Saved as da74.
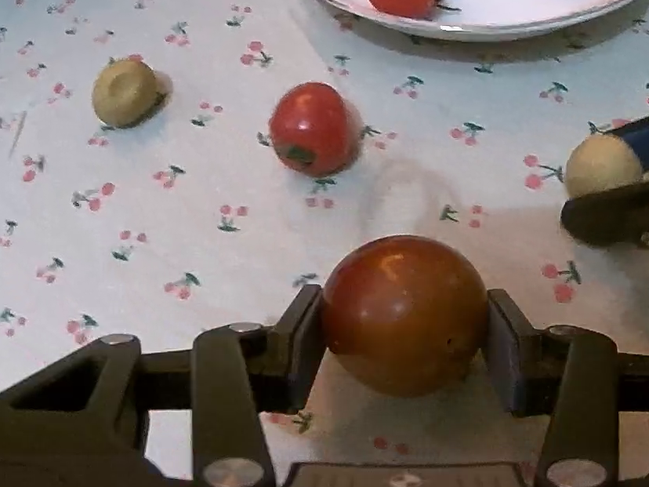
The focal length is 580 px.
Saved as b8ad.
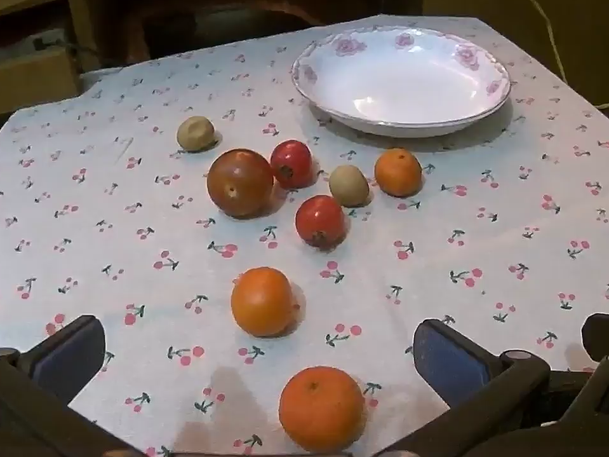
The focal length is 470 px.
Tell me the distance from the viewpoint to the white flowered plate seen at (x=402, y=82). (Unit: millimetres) 391 mm.
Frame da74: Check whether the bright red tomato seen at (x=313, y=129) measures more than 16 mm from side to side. Yes.
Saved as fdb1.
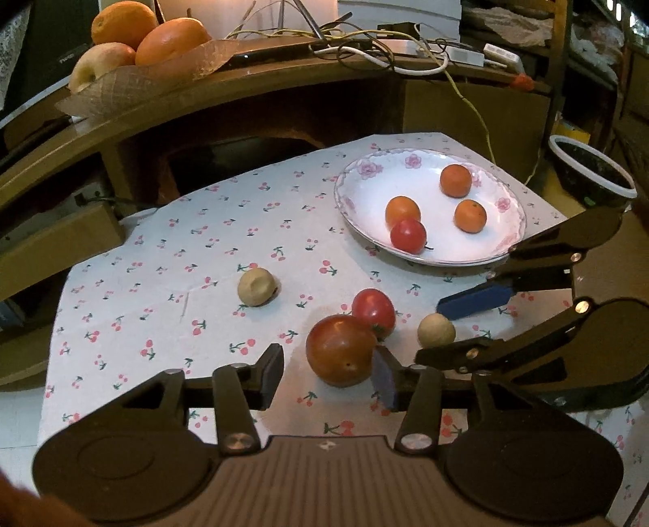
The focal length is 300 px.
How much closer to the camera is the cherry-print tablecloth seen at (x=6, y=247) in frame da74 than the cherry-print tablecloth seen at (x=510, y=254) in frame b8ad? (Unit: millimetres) 55 mm.
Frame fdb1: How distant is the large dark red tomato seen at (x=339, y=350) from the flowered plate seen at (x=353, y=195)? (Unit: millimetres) 174 mm.
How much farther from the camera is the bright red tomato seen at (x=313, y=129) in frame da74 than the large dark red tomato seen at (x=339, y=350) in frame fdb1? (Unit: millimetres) 48 mm.
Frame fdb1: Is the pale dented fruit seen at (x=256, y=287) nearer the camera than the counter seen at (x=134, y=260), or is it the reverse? The pale dented fruit.
